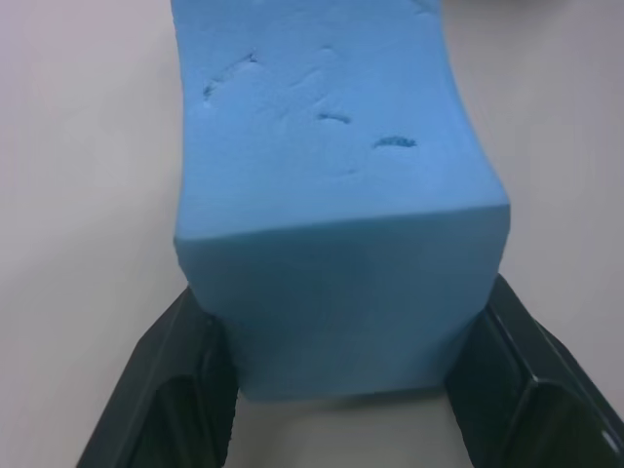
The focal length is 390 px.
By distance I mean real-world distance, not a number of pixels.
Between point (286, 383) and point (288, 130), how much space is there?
50 millimetres

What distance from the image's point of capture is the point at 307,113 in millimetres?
64

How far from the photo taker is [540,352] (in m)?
0.061

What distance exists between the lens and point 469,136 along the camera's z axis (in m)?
0.062

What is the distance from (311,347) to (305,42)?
5.6 cm

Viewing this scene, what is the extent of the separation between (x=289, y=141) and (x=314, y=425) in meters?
0.059

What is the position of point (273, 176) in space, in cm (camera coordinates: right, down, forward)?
(-0.6, -0.9, 6.0)

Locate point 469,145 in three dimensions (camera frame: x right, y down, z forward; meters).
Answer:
(0.025, -0.014, 0.061)

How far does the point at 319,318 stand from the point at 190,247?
0.024 meters

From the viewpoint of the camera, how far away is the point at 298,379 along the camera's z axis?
0.254ft

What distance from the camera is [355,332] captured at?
67mm

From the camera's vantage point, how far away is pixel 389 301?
63 mm

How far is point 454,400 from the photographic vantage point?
0.252 ft

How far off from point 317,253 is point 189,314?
0.026 m

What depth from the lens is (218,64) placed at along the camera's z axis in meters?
0.070

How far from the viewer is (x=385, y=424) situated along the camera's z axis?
0.079 m

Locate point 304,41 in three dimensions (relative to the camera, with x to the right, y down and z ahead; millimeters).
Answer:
(-1, -35, 70)
